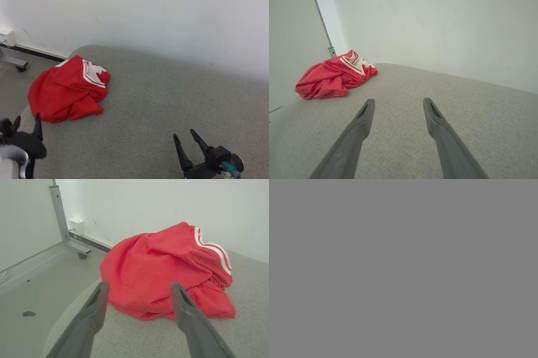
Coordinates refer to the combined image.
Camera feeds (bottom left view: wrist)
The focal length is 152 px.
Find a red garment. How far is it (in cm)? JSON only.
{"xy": [165, 269], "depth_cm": 23.4}
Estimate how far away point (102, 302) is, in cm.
9.0
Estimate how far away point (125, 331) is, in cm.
23.4
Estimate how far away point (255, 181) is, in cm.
47.2
